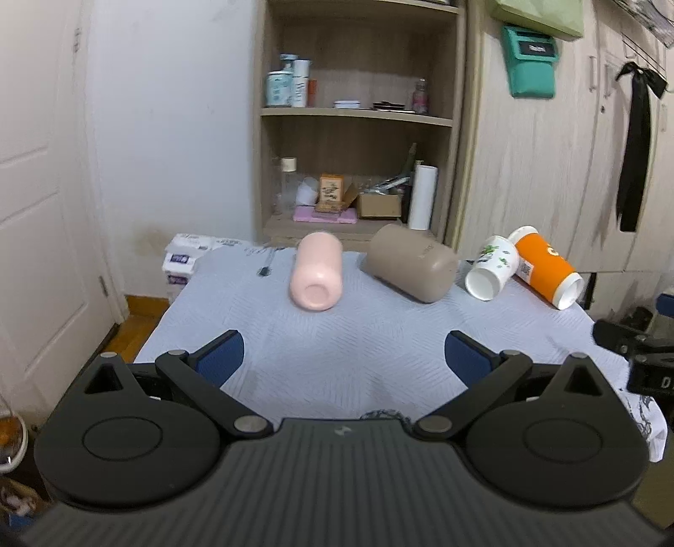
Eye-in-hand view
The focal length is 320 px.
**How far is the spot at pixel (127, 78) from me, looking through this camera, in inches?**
The spot at pixel (127, 78) is at a depth of 34.1in.

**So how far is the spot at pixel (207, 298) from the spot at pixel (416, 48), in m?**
A straight line from the spot at pixel (207, 298) to the spot at pixel (416, 48) would be 0.944m long.

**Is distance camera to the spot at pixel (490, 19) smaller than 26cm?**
Nope

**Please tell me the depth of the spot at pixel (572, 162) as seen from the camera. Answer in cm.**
The camera is separated from the spot at pixel (572, 162) by 63.7cm.

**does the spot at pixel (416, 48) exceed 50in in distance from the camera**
Nope

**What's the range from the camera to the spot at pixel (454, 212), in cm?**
The camera is separated from the spot at pixel (454, 212) by 75.7cm.

